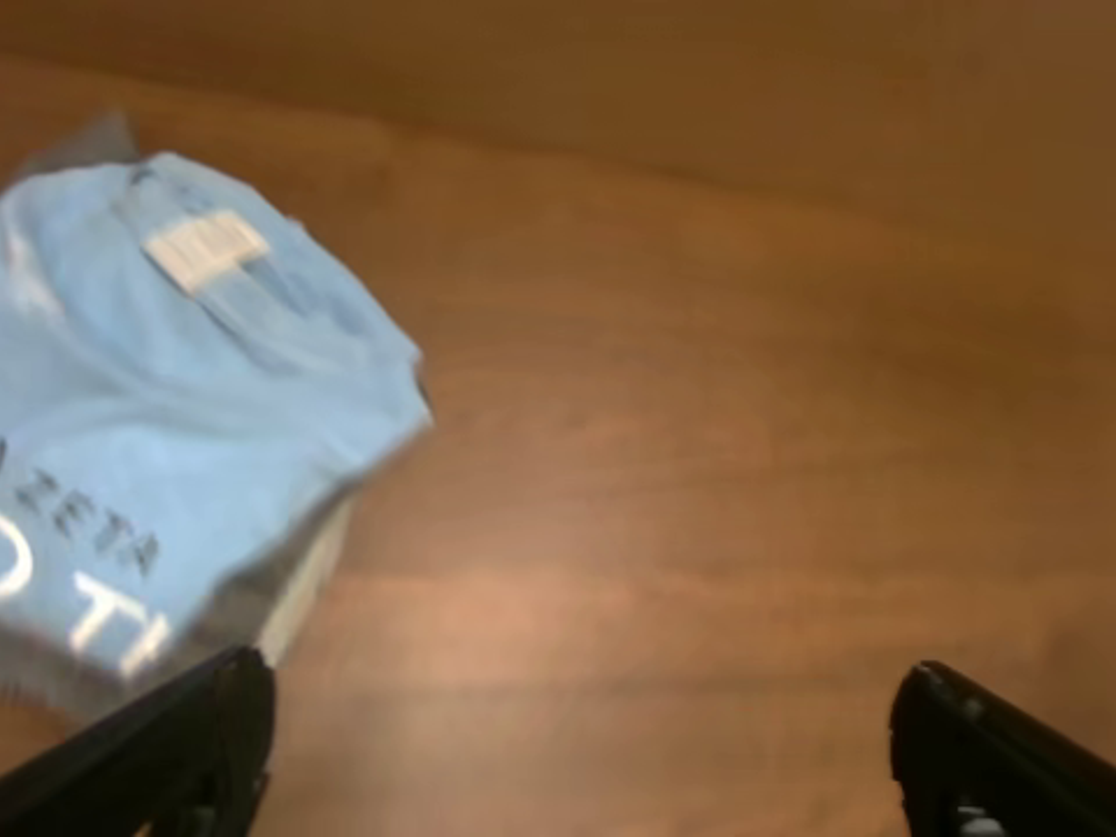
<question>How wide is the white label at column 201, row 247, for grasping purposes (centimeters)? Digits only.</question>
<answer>3</answer>
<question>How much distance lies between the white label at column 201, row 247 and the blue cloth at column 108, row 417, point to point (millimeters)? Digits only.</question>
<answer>83</answer>
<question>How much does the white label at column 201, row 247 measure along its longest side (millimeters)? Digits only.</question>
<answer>42</answer>
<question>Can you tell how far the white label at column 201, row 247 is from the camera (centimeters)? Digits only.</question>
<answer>33</answer>
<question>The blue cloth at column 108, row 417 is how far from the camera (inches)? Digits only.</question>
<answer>12</answer>
